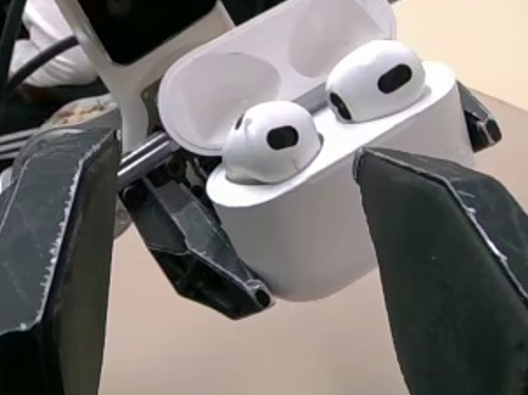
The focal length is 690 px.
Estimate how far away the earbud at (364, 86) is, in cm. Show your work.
Actual size ≈ 2.1 cm
Opposite edges: (330, 103), (419, 59)
Apparent size = √((419 - 330)² + (103 - 59)²) = 99 px
Depth = focal length × actual size / apparent size = 690 × 2.1 / 99 = 14.6 cm
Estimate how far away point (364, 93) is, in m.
0.141
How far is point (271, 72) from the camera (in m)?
0.170
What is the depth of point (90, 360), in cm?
6.9
